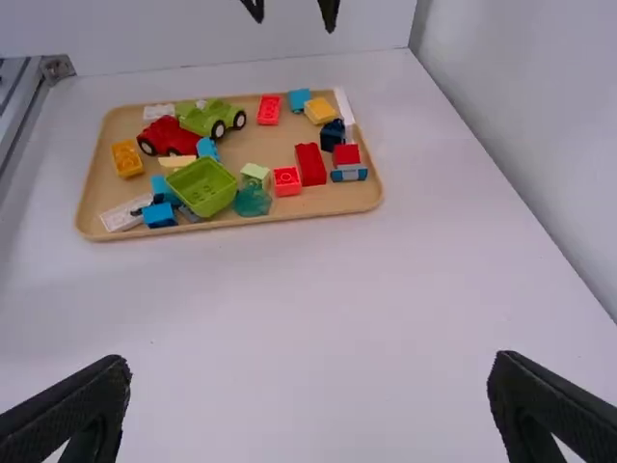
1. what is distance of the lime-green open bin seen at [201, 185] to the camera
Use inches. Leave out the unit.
18.5
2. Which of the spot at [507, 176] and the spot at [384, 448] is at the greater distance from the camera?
spot at [507, 176]
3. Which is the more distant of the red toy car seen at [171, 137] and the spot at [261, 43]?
spot at [261, 43]
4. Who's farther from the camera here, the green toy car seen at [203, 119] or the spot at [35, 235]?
green toy car seen at [203, 119]
